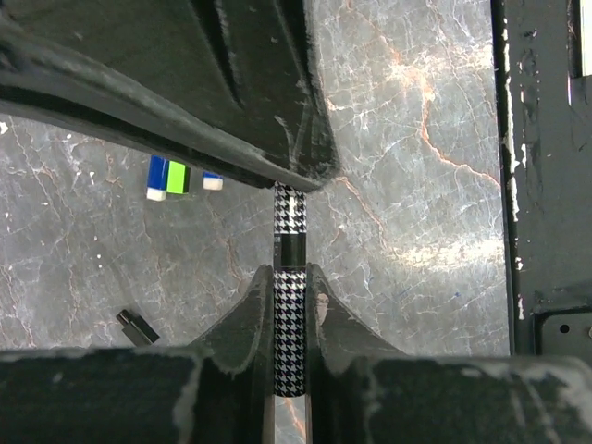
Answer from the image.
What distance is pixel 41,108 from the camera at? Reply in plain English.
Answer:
Approximately 8.1 cm.
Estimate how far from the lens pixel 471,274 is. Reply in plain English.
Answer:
It's roughly 27.6 cm from the lens.
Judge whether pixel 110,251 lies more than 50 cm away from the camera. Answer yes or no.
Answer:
no
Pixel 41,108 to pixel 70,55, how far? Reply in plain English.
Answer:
My estimate is 3.5 cm.
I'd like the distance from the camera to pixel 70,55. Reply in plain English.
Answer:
It's roughly 5.3 cm from the lens.
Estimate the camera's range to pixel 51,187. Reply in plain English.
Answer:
Close to 29.3 cm.
